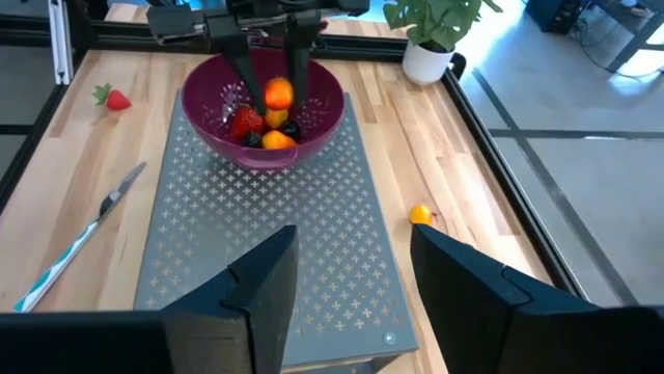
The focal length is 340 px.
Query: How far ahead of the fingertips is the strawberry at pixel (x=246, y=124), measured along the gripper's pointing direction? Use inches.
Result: 9.9 in
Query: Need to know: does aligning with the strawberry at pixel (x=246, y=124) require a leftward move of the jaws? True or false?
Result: true
